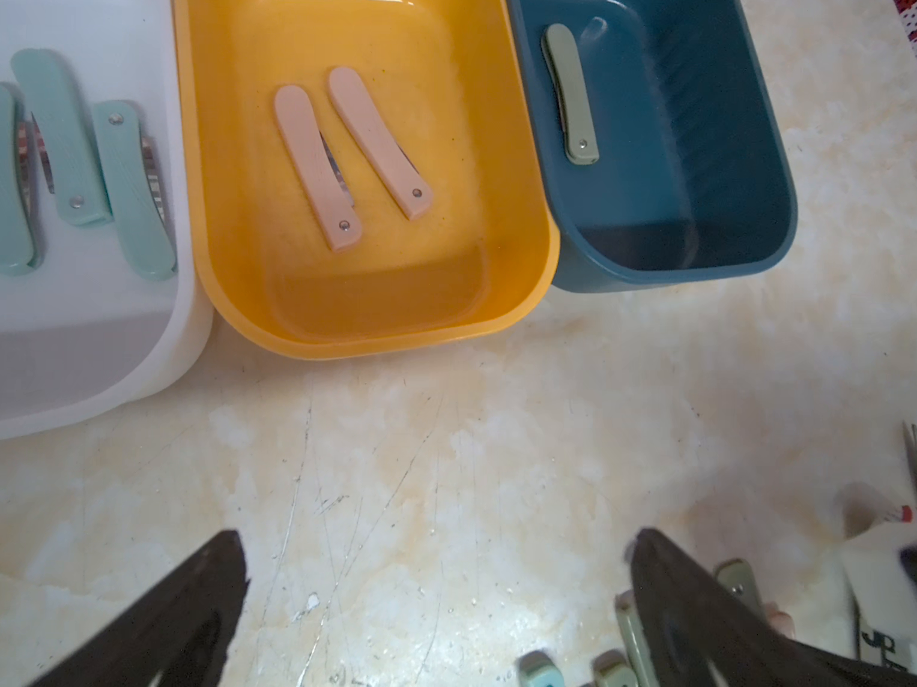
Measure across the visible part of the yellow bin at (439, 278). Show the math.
True size ≈ 16.2 cm
Opposite edges: (187, 167), (532, 140)
Apparent size = sqrt((532 - 187)^2 + (167 - 140)^2) = 346 px
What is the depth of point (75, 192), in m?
0.21
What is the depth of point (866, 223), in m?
0.34
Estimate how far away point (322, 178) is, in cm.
23.5
